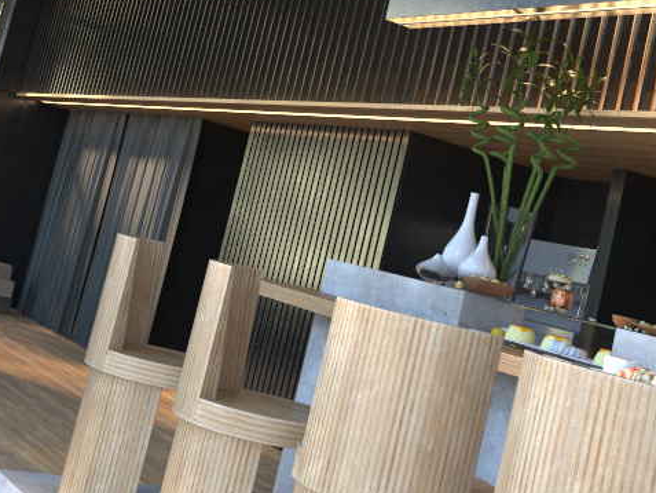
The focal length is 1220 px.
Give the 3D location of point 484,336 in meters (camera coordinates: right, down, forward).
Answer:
(0.39, 0.22, 3.09)

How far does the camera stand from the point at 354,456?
3.10 m

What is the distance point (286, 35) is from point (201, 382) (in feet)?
13.8

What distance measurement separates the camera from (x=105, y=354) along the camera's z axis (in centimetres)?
445

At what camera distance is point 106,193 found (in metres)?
10.8

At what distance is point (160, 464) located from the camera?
639 cm

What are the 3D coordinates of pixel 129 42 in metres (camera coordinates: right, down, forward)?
(-1.62, -1.67, 9.93)

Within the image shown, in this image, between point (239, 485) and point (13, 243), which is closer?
point (239, 485)

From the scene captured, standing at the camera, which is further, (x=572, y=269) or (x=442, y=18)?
(x=572, y=269)

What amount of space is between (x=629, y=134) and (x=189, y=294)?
524 centimetres

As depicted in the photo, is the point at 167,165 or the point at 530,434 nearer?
the point at 530,434

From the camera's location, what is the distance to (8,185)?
39.9 ft

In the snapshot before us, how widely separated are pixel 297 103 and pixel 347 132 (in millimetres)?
605

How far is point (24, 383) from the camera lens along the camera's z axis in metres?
7.93

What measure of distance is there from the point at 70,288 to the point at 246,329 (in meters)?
7.11

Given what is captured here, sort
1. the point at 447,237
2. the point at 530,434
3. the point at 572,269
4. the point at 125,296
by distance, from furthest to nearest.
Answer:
the point at 447,237 > the point at 572,269 > the point at 125,296 > the point at 530,434

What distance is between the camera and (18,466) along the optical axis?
5.64 m

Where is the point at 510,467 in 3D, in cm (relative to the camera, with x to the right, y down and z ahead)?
(38, 45, 257)

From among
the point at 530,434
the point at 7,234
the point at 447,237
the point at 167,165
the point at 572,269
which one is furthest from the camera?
the point at 7,234

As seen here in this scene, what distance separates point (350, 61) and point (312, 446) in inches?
159

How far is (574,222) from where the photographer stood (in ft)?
24.9

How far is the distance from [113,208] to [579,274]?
16.7ft

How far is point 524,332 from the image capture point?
429 cm
